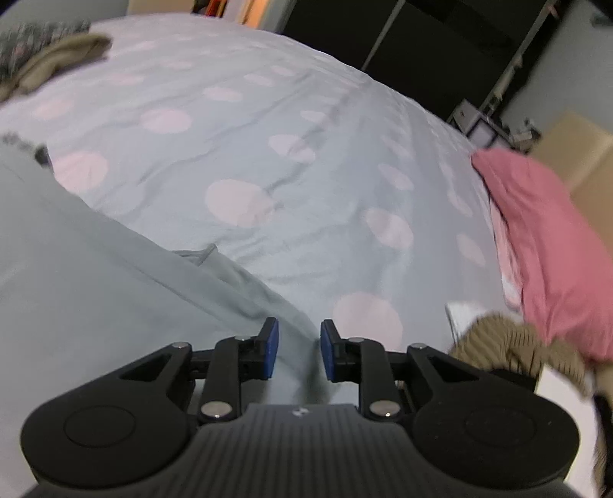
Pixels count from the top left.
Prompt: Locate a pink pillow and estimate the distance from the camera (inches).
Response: (544, 237), 16.6 inches

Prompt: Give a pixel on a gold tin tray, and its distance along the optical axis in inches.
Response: I can't find the gold tin tray in this picture.

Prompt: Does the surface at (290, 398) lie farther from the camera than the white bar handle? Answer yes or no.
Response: This image doesn't seem to have a white bar handle in it.

